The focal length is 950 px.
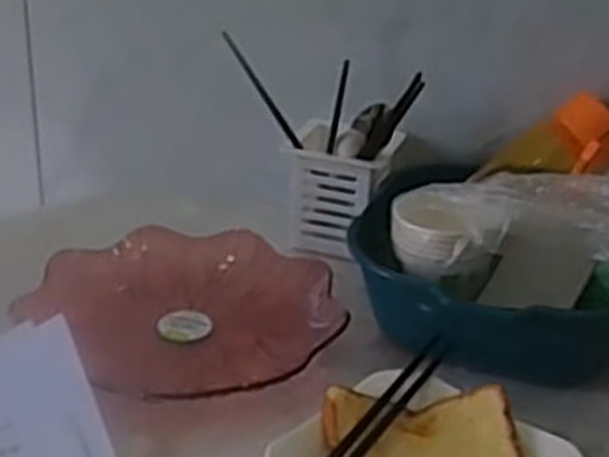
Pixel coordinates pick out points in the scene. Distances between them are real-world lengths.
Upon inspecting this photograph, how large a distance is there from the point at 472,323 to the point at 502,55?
26.0 centimetres

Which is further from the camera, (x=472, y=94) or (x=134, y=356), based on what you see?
(x=472, y=94)

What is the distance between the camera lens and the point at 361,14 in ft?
2.71

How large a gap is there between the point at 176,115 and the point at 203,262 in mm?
187

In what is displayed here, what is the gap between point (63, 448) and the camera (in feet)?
1.90

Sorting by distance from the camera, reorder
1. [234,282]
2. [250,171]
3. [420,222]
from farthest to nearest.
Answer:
[250,171] → [234,282] → [420,222]

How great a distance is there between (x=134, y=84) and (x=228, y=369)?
35.6 cm

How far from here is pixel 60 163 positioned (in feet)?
3.14

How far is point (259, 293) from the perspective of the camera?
75.6cm

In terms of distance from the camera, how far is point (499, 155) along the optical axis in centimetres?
80.7

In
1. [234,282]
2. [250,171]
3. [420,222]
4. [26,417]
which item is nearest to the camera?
[26,417]

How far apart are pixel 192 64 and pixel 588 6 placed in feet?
1.17

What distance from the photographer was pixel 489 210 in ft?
2.12

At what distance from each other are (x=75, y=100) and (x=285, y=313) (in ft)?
1.14

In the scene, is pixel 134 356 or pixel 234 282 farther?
pixel 234 282

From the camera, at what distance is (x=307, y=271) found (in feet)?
2.53

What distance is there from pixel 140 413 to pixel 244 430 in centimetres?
6.8

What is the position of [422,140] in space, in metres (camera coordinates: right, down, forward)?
(0.103, -0.077, 0.830)

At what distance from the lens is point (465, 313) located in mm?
643

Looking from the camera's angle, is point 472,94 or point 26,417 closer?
point 26,417

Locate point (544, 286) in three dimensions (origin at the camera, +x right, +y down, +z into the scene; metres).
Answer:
(0.175, 0.042, 0.697)

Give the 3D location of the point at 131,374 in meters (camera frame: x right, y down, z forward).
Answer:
(-0.117, 0.099, 0.645)

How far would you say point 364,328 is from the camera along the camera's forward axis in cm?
73.5
